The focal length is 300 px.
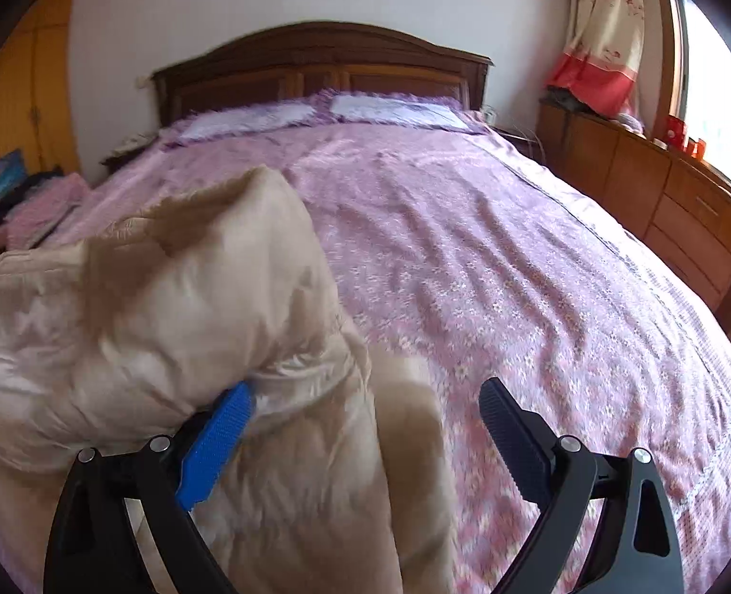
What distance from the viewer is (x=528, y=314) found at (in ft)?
0.852

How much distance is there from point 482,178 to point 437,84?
1.232 m

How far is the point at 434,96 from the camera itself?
4.600 feet

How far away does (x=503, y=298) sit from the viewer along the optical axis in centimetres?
27.8

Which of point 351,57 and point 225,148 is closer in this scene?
point 225,148

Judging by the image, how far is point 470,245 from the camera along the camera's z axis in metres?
0.358

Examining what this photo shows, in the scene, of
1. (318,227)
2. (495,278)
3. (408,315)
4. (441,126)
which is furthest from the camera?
(441,126)

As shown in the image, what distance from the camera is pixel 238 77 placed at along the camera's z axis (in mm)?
1187

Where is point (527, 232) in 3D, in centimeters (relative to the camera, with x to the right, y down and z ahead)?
(26.1, -10.5, 41.5)

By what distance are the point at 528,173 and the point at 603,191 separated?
1.012 metres

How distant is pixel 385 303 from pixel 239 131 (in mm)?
1162

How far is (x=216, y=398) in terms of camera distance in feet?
0.300

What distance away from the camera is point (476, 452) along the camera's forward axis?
0.161m

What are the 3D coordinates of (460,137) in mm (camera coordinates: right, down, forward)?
(379, -639, 1013)

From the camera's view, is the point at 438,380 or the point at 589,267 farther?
the point at 589,267

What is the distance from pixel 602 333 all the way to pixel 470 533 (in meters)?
0.248

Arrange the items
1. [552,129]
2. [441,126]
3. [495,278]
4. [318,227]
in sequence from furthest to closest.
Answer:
[552,129] → [441,126] → [318,227] → [495,278]

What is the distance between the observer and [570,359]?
21.6 cm

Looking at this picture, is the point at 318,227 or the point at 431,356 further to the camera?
the point at 318,227

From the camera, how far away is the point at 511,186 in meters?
0.614

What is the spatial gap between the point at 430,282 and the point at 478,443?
0.550ft

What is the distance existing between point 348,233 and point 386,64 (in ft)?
5.068

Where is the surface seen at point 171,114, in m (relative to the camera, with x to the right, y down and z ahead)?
(-1.136, -1.088, 1.211)
